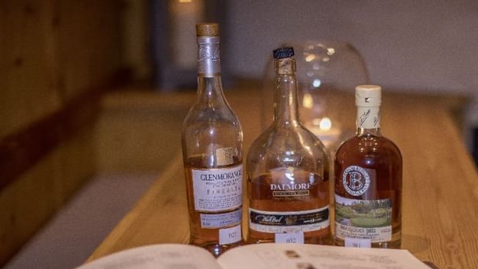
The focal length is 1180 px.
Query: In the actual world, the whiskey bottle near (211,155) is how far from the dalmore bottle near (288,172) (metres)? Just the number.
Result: 0.10
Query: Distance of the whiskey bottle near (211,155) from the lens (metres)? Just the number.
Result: 1.52
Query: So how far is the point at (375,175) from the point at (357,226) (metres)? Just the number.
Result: 0.07
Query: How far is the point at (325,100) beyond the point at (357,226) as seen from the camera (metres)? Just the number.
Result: 0.72
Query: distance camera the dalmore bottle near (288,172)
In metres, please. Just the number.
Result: 1.52
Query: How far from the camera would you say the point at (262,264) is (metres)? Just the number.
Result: 1.31
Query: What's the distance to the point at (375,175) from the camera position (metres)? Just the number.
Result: 1.44
